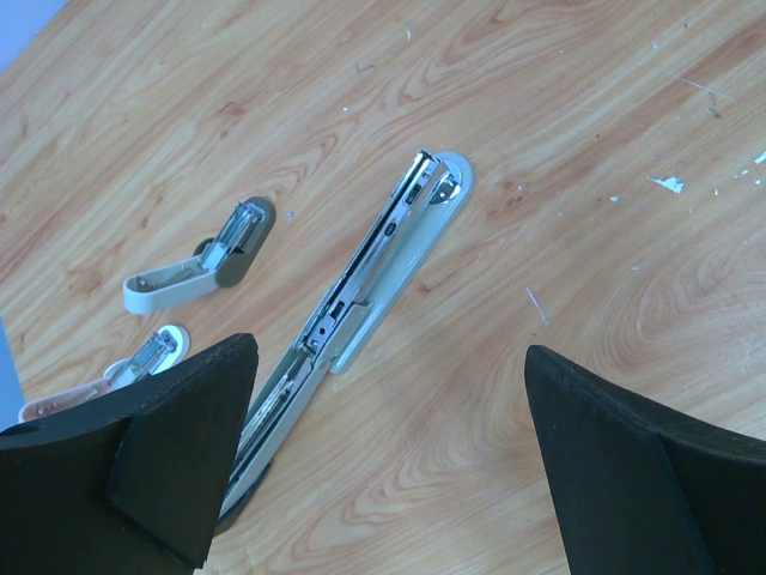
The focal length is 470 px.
Q1. How much more must the gripper move forward for its fingers to be level with the long silver stapler at (372, 282)?
A1. The axial distance from the jaws to the long silver stapler at (372, 282) is 102mm.

Q2. is it lined up with the long silver stapler at (372, 282) within 50mm or not
A2. No.

